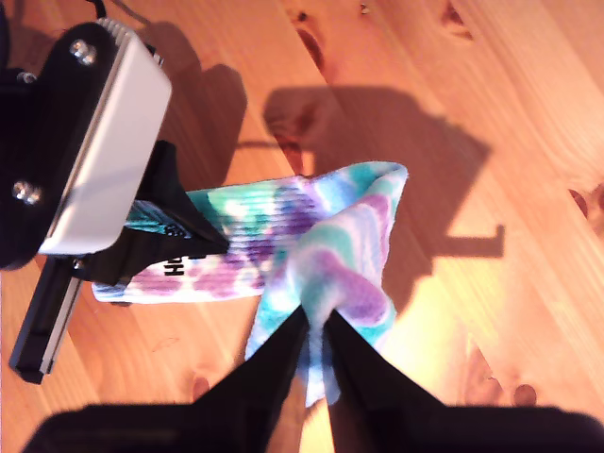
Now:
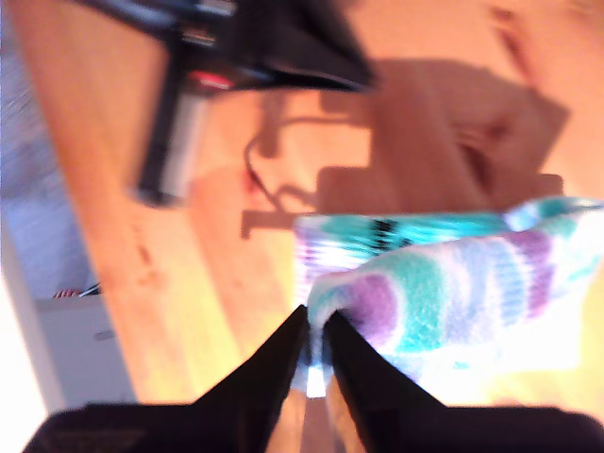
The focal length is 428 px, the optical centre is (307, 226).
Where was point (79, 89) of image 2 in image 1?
out of view
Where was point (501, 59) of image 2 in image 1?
[301, 58]
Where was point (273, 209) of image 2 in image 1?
hidden
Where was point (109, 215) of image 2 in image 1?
out of view
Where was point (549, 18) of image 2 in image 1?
[337, 18]
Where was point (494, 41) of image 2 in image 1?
[293, 42]
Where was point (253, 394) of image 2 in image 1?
on the gripper
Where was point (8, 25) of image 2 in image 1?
out of view
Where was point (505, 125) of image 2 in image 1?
[311, 115]
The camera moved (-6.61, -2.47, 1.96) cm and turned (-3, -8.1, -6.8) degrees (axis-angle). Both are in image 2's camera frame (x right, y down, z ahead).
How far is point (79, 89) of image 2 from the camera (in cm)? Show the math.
Same point in image 1: out of view, so can't triangulate
Depth by eye ≈ 33.9 cm
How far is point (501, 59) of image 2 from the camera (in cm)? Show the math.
Same point in image 1: (301, 58)
Lens distortion: small
With the camera's turn undone = (301, 58) rotated by (3, 8.1, 6.8) degrees = (384, 34)
Parallax in x = 384 - 501 = -117 px
Pixels from centre = 384 - 307 = 77 px
Depth = (focal length × move right - pixels from centre × move ahead) / parallax = (428 × (-6.61) - 77 × 1.96) / (-117) = (-2829.08 - 150.92) / (-117) = -2980 / (-117) = 25.5 cm
